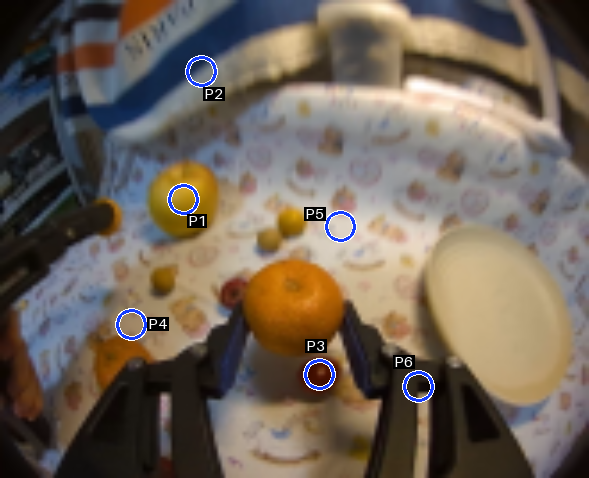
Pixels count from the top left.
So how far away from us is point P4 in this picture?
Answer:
15.6 centimeters
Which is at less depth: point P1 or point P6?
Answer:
point P6
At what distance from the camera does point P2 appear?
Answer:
17.7 centimeters
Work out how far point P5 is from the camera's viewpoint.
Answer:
24.3 centimeters
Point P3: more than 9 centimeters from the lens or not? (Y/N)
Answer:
Y
